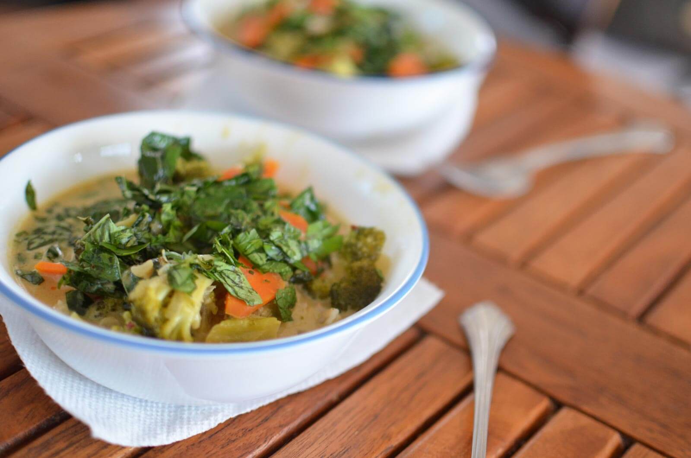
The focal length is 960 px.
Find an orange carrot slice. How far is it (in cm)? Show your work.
Pixel: (258, 286)
Edges: (228, 314), (271, 272)
Size in the image = sqrt((271 - 228)^2 + (314 - 272)^2) = 60 px
True size: about 2.3 cm
Depth = focal length * true size / size in the image = 960 * 2.3 / 60 = 36.8 cm
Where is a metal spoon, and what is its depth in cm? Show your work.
Pixel: (549, 156)
Edges: (447, 180), (671, 131)
Size in the image = sqrt((671 - 447)^2 + (180 - 131)^2) = 229 px
True size: about 13.5 cm
Depth = focal length * true size / size in the image = 960 * 13.5 / 229 = 56.6 cm
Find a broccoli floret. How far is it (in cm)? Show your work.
Pixel: (169, 307)
Edges: (132, 305), (200, 308)
Size in the image = sqrt((200 - 132)^2 + (308 - 305)^2) = 68 px
True size: about 2.3 cm
Depth = focal length * true size / size in the image = 960 * 2.3 / 68 = 32.5 cm
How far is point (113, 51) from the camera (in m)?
0.597
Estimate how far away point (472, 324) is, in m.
0.414
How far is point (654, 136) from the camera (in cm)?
60.3
